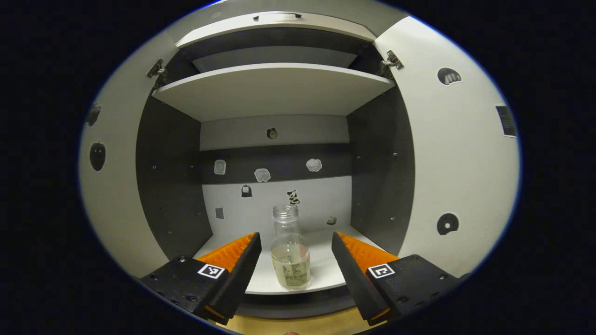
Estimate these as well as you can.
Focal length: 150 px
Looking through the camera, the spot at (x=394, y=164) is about 25.7 centimetres away.
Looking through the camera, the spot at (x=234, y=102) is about 29.8 centimetres away.
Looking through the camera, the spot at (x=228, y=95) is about 25.6 centimetres away.
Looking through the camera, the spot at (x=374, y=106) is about 29.4 centimetres away.
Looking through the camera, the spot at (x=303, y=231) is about 44.0 centimetres away.
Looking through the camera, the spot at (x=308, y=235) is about 43.2 centimetres away.
